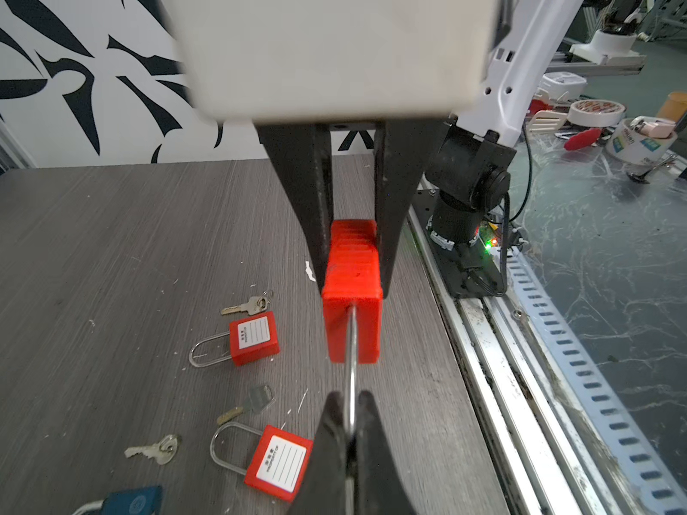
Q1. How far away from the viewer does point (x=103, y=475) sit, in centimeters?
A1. Around 24.3 centimeters.

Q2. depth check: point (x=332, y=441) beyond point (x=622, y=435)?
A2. No.

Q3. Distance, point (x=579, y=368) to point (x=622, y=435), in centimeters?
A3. Around 5.7 centimeters.

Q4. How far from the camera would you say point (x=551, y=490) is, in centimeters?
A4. Around 23.4 centimeters.

